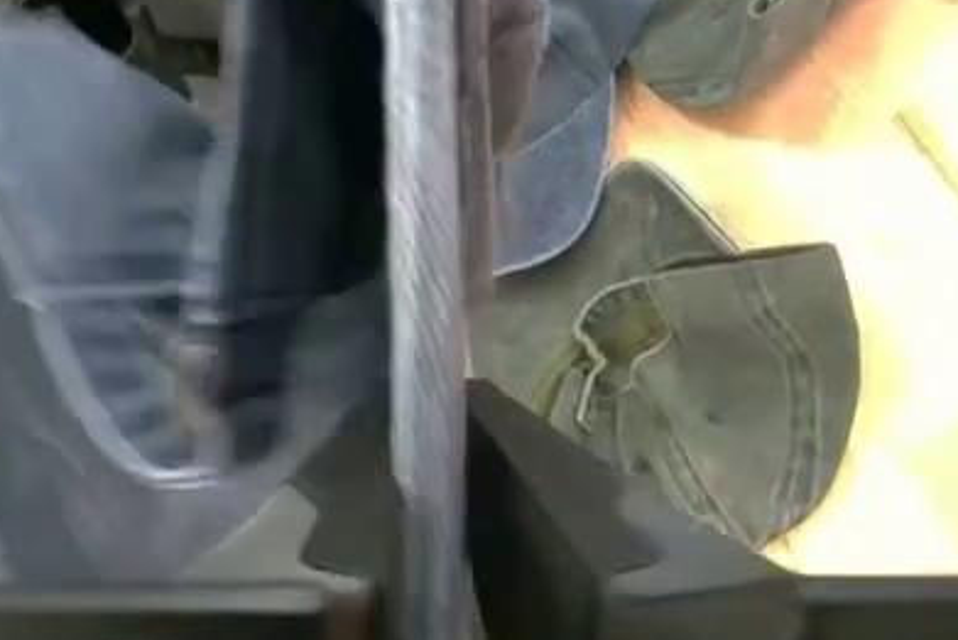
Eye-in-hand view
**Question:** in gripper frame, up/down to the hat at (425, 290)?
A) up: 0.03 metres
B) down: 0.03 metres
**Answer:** A

